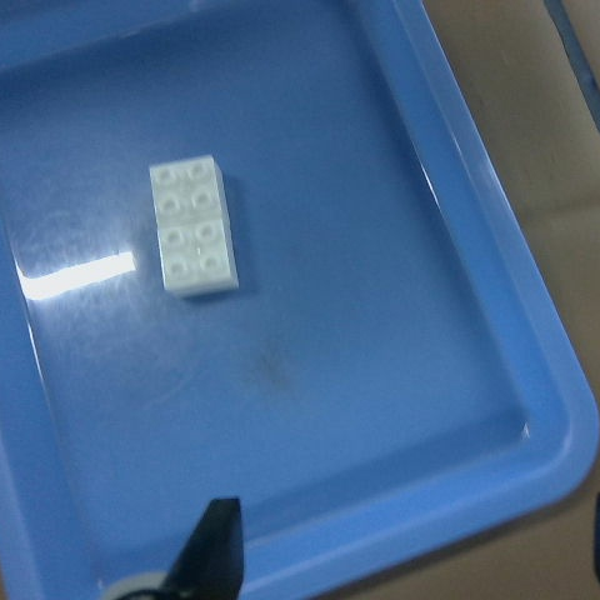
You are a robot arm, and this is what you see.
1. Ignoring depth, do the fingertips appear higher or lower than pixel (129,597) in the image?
Higher.
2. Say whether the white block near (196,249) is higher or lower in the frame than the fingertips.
Higher.
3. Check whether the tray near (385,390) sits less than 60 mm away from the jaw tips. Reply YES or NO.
NO.
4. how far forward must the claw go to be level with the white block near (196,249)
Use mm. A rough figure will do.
129 mm.
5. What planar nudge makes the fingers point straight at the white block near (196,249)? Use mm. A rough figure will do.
97 mm left, 68 mm up.
